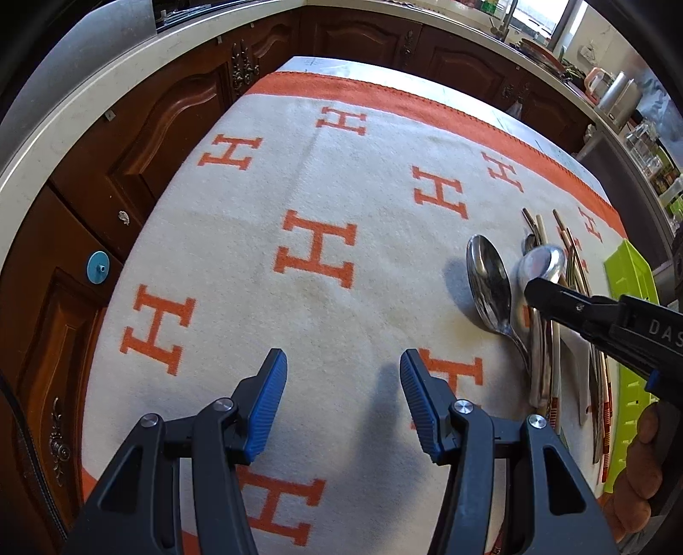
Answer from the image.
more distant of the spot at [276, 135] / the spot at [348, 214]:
The spot at [276, 135].
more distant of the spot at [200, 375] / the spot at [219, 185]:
The spot at [219, 185].
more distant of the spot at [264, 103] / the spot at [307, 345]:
The spot at [264, 103].
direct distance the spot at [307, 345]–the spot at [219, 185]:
132 mm.
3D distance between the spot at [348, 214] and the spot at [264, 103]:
176 mm.
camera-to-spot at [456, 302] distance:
153 mm.
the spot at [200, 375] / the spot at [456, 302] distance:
154 mm.
